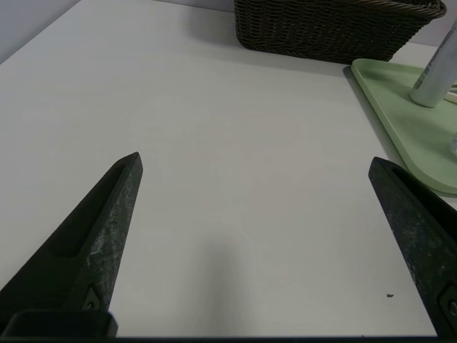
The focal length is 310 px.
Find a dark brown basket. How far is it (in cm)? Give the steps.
Location: (338, 31)
Endpoints: (236, 31), (417, 31)
Apparent size = 417 - 236 = 181 px
Actual size ≈ 24.5 cm
Depth = focal length * actual size / apparent size = 310 * 24.5 / 181 = 42.0 cm
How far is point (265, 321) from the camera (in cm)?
17.5
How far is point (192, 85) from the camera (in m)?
0.356
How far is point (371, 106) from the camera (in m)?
0.381
